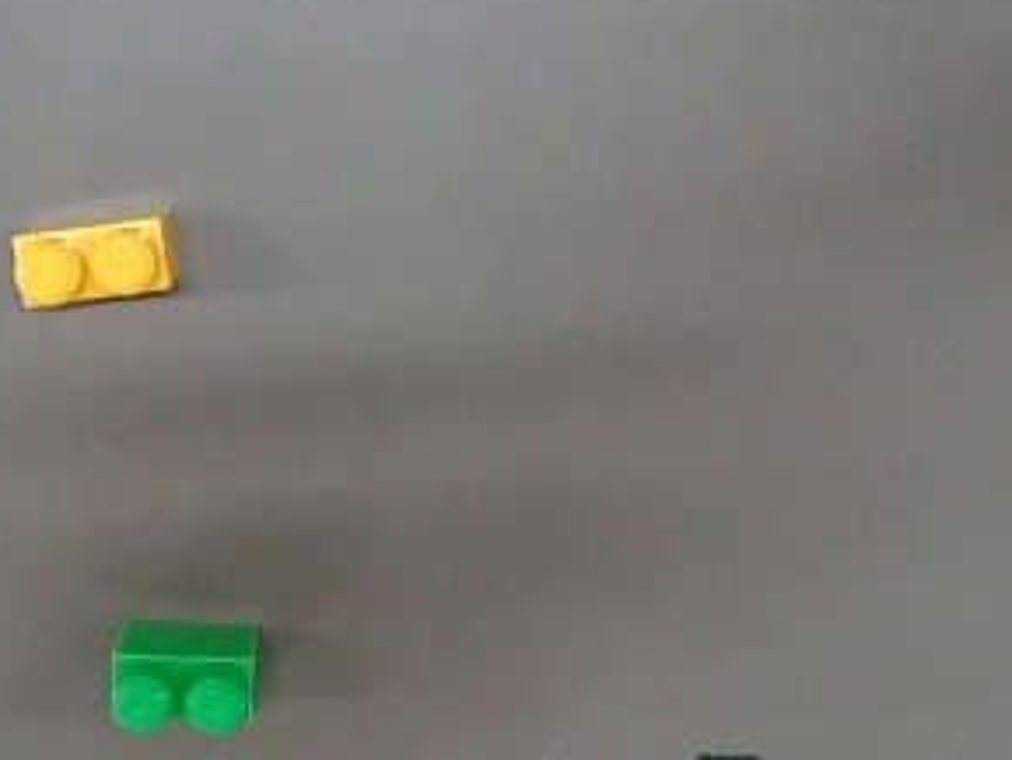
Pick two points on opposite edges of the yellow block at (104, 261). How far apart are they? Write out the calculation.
Actual span ≈ 6.6 cm
Edge pixels: (14, 274), (174, 252)
Apparent span = √((174 − 14)² + (274 − 252)²) = 162 px
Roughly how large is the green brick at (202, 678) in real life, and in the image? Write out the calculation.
Actual span ≈ 6.1 cm
Edge pixels: (112, 675), (252, 680)
Apparent span = √((252 − 112)² + (680 − 675)²) = 140 px
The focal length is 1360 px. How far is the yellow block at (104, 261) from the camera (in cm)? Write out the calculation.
Depth = focal length × actual span / apparent span = 1360 × 6.6 / 162 = 55.4 cm
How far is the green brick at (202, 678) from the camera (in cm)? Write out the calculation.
Depth = focal length × actual span / apparent span = 1360 × 6.1 / 140 = 59.3 cm
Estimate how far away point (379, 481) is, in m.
0.630
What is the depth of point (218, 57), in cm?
59.7
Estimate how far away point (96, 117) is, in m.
0.598
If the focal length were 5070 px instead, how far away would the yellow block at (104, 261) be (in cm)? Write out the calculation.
Depth = focal length × actual span / apparent span = 5070 × 6.6 / 162 = 206.6 cm
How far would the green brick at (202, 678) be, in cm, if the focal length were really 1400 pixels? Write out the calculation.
Depth = focal length × actual span / apparent span = 1400 × 6.1 / 140 = 61.0 cm
